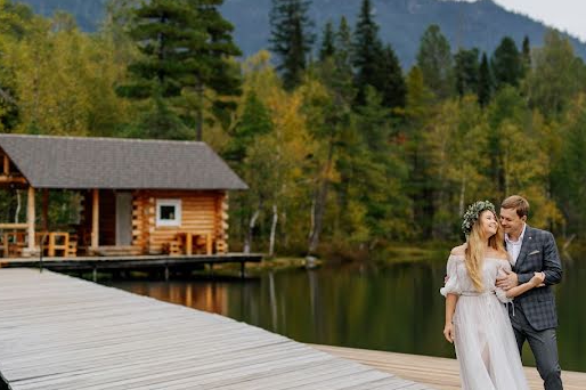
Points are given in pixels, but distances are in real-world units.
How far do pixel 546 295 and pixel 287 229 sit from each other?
3628 cm

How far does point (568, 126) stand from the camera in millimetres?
55599

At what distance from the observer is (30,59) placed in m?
39.4

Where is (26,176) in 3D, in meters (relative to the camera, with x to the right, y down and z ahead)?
(-8.11, -0.58, 27.10)

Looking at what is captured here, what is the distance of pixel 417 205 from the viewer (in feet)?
167

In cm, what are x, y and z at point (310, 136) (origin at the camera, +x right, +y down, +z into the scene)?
(90, -296, 4375)

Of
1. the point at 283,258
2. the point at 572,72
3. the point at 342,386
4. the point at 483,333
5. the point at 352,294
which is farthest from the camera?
the point at 572,72

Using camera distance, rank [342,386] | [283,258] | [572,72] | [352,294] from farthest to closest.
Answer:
[572,72], [283,258], [352,294], [342,386]

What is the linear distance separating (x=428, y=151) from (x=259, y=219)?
44.5 feet

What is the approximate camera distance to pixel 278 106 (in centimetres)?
4354

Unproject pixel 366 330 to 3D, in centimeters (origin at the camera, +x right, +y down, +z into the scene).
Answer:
(154, 282, 1804)

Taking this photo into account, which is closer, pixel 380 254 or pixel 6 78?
pixel 6 78

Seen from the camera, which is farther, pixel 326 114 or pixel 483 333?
pixel 326 114

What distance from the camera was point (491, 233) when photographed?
596 centimetres

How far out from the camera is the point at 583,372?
1256 centimetres

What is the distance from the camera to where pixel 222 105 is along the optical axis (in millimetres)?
42503

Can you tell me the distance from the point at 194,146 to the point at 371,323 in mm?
14806

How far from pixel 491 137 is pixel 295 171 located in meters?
15.8

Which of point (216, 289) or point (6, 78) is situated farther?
point (6, 78)

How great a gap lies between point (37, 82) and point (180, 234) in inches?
501

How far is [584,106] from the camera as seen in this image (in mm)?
59499

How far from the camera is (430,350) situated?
598 inches

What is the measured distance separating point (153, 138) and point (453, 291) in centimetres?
3248
